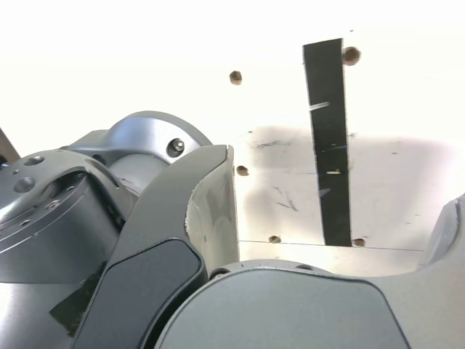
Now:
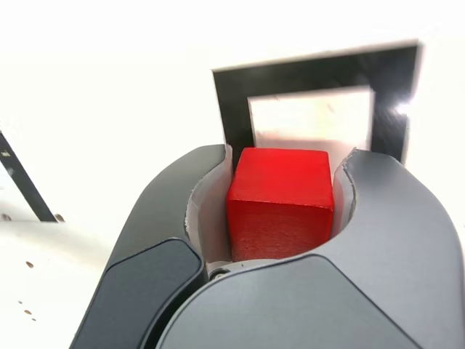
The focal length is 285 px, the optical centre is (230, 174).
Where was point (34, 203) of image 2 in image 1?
[332, 226]
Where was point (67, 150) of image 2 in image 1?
[439, 170]
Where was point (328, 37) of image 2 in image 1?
out of view
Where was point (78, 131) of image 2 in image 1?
out of view
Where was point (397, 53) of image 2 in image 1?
out of view
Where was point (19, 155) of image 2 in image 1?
[352, 176]
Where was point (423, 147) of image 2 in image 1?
out of view
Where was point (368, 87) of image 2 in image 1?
out of view
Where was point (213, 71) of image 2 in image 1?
out of view
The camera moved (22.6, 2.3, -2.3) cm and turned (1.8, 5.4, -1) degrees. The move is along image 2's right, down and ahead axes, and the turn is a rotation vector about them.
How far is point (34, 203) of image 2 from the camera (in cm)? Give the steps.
In image 1: (332, 226)
Lens distortion: small
Without the rotation = (332, 226) rotated by (-1.8, -5.4, 1) degrees = (302, 235)
Shift in x = 302 - 34 = 268 px
Pixels from centre = 302 - 230 = 72 px
Depth = (focal length * move right - pixels from centre * move ahead) / shift = (285 * 22.6 - 72 * (-2.3)) / 268 = (6441 - (-165.6)) / 268 = 6606.6 / 268 = 24.7 cm
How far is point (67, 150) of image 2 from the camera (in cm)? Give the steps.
In image 1: (439, 170)
Lens distortion: small
Without the rotation = (439, 170) rotated by (-1.8, -5.4, 1) degrees = (400, 182)
Shift in x = 400 - 67 = 333 px
Pixels from centre = 400 - 230 = 170 px
Depth = (focal length * move right - pixels from centre * move ahead) / shift = (285 * 22.6 - 170 * (-2.3)) / 333 = (6441 - (-391)) / 333 = 6832 / 333 = 20.5 cm
